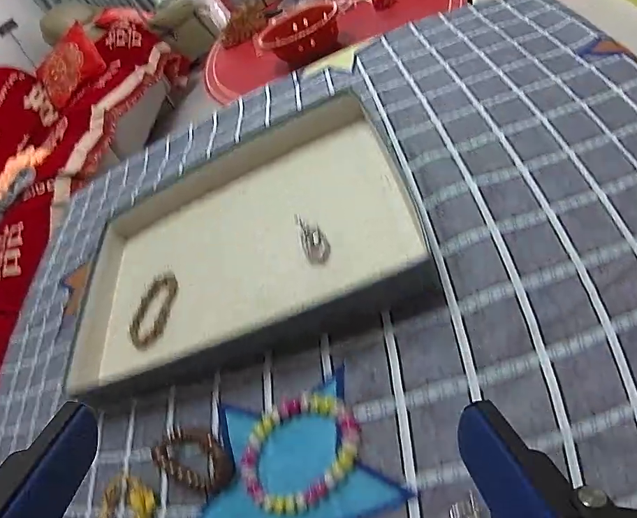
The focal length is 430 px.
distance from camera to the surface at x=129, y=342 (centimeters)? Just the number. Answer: 33
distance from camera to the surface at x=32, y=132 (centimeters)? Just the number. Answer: 168
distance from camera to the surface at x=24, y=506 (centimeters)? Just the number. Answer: 6
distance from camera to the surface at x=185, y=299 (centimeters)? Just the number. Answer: 33
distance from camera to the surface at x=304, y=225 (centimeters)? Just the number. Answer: 31
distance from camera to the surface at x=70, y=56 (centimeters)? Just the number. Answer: 178
